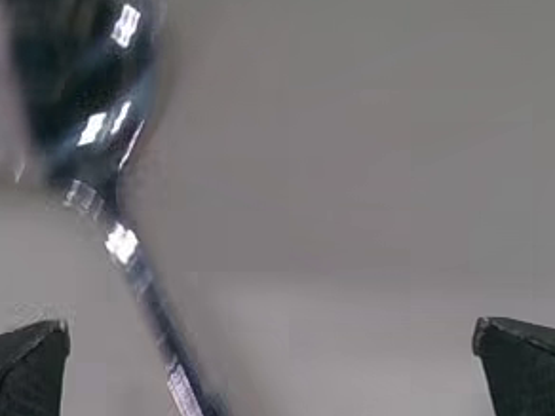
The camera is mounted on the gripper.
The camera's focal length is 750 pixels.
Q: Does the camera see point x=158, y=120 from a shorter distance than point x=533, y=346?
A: no
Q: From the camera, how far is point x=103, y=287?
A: about 12.3 cm
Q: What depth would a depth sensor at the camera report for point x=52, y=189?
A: about 12.6 cm
